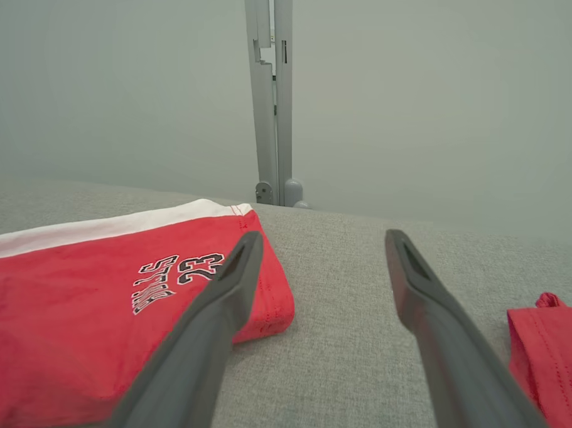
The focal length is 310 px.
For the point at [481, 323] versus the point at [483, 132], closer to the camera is the point at [481, 323].
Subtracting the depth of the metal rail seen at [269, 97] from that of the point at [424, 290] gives -19.8 inches.
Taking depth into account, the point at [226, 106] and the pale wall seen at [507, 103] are 19.6 inches apart.
